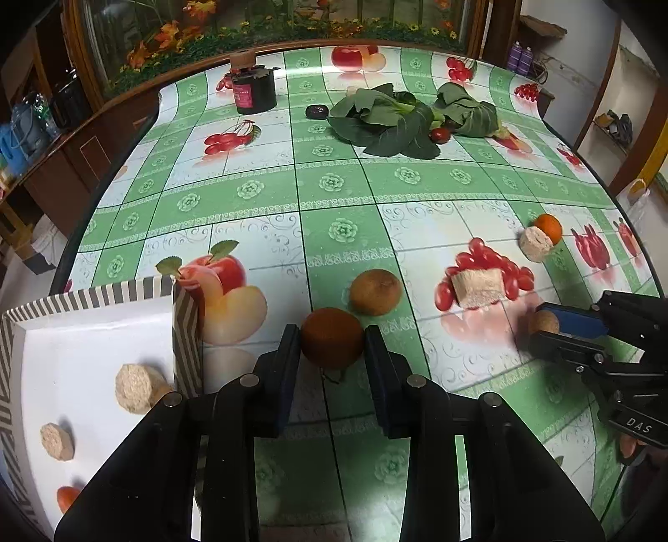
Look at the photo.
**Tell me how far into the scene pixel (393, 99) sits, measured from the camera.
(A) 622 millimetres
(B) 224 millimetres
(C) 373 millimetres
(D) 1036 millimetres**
(B)

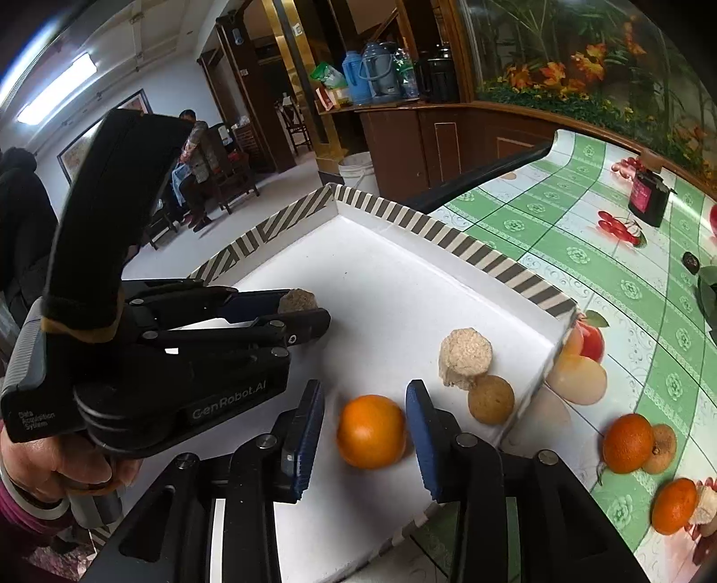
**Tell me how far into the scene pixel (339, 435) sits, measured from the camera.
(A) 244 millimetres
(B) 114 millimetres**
(B)

